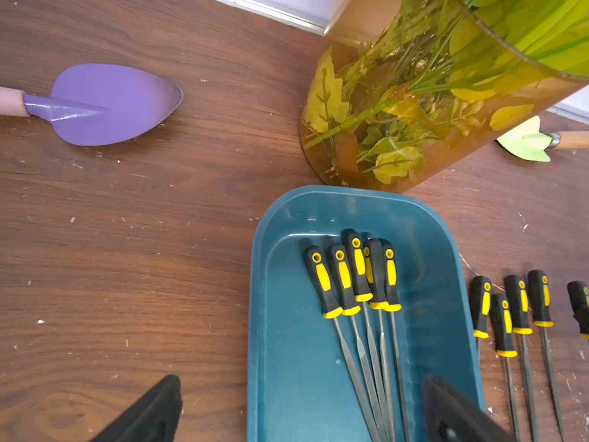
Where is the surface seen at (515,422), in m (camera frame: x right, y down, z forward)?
(0.235, 0.198, 0.243)

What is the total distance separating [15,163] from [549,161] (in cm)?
63.0

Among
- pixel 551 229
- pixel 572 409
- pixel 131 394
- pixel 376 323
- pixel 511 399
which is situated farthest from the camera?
pixel 551 229

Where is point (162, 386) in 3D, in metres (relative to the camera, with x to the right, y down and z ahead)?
(-0.045, 0.052, 0.081)

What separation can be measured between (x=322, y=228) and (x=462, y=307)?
129mm

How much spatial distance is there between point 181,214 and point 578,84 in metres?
0.258

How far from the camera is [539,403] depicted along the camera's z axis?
26.1 cm

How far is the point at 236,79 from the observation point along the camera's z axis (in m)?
0.281

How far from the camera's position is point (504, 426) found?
242 millimetres

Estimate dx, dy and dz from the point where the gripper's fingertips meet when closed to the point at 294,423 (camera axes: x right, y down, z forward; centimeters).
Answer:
(-0.2, 9.6, 9.9)

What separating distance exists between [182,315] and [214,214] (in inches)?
3.27

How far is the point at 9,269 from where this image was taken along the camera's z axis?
17.7 cm

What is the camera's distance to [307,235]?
0.791 feet

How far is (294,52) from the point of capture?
1.037 feet

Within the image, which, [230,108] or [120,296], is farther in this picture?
[230,108]

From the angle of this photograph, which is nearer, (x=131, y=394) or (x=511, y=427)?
(x=131, y=394)

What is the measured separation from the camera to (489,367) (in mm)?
256

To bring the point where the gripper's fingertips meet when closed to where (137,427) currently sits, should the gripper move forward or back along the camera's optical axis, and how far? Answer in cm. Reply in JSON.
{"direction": "back", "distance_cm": 2.7}

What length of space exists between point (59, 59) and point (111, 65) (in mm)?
45

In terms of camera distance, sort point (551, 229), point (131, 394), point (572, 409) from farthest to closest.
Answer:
point (551, 229)
point (572, 409)
point (131, 394)

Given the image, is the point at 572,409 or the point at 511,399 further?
the point at 572,409

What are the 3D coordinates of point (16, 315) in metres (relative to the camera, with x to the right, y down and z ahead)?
(-0.191, 0.061, 0.170)

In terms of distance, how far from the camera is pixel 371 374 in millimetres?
215

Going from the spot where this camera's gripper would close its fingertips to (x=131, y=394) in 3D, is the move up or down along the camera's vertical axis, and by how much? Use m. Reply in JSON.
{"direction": "down", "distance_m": 0.059}

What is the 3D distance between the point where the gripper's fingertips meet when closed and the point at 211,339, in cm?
12.8

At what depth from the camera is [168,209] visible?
0.217m

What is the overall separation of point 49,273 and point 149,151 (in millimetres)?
115
